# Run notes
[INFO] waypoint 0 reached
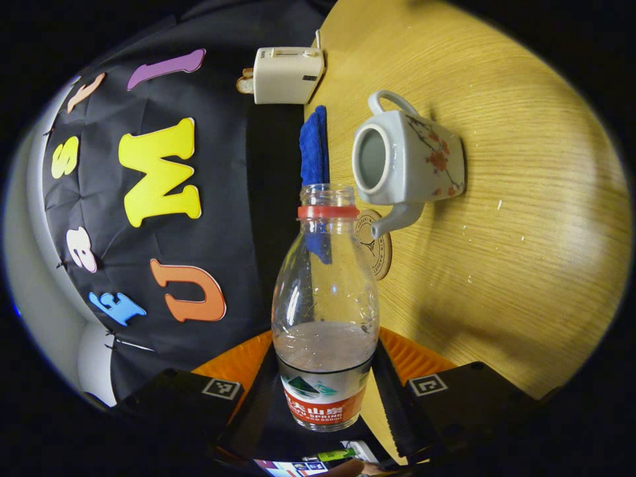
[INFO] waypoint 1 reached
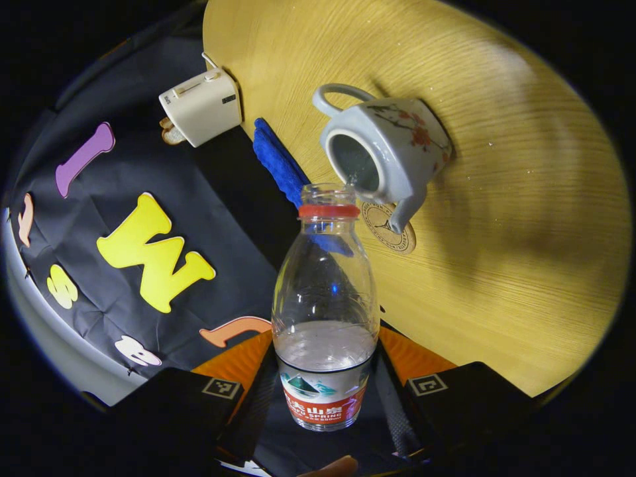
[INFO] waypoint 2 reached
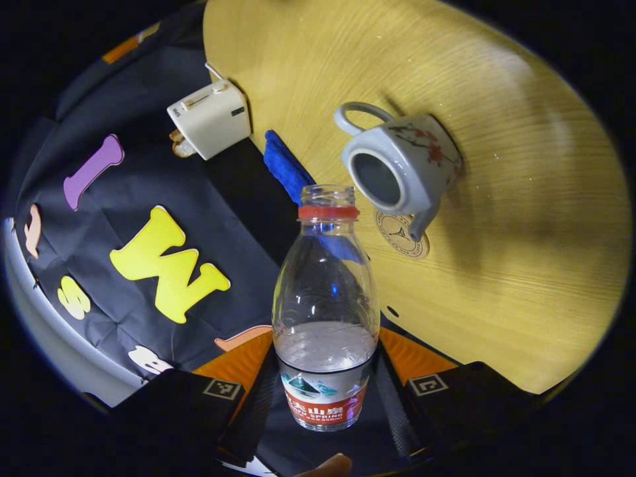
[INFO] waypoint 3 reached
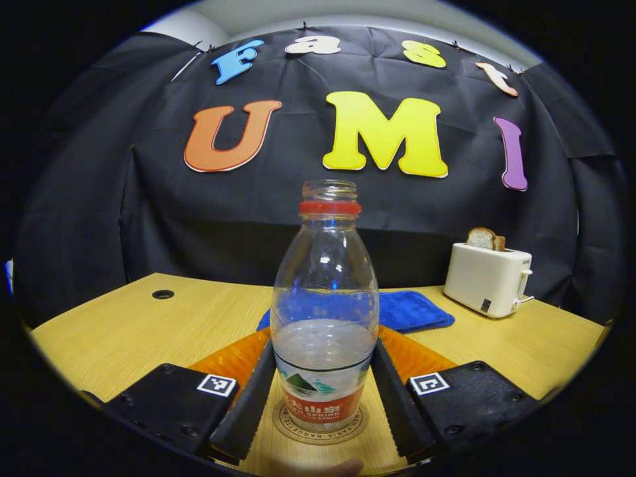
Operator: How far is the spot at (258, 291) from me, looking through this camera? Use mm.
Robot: ~474 millimeters
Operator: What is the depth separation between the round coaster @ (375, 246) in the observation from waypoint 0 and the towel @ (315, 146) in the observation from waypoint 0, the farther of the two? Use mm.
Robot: ~147 millimeters
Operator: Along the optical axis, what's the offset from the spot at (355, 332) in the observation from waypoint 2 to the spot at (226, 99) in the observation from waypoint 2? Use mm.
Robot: ~215 millimeters
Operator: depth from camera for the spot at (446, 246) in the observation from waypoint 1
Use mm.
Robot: ~194 millimeters
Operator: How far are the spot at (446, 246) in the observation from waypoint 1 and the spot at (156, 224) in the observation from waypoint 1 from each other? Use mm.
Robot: ~673 millimeters
